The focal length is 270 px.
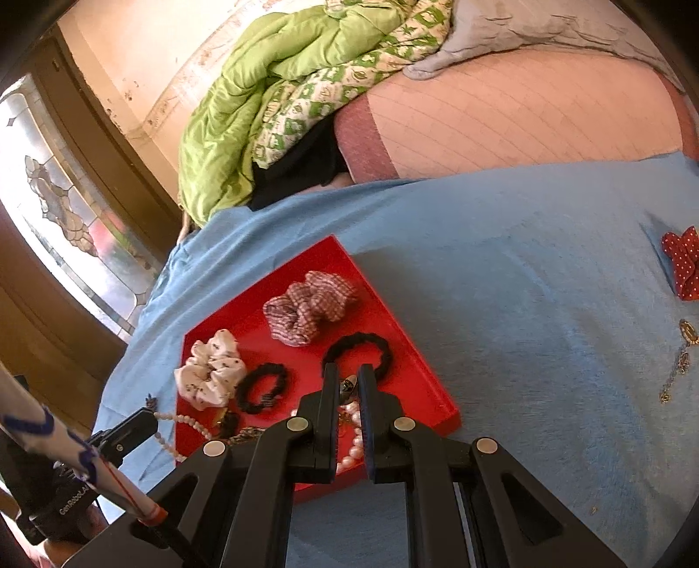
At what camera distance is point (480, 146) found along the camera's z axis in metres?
0.324

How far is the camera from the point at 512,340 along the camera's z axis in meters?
0.164

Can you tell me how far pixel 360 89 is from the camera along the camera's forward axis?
350mm

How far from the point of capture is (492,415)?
0.140 m

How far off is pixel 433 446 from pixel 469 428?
0.102 meters

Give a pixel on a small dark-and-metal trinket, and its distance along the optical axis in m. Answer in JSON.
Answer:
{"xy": [349, 386], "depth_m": 0.132}

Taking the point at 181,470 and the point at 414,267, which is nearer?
the point at 181,470

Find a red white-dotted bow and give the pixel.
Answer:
[680,262]

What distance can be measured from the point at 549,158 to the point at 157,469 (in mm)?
694

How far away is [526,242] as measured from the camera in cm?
20.8

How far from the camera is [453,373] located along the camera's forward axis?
0.567ft

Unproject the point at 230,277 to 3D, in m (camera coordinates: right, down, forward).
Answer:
(-0.188, -0.039, 0.414)

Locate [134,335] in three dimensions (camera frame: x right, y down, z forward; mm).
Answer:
(-495, 81, 486)

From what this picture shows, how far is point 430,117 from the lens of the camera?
1.078ft

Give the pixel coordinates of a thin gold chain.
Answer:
(679, 362)

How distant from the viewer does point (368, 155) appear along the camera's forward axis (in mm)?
417

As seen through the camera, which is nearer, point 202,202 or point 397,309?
point 397,309

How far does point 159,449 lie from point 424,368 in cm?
32.6

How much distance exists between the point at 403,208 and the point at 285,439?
0.334 meters

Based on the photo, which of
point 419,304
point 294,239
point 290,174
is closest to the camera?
point 419,304
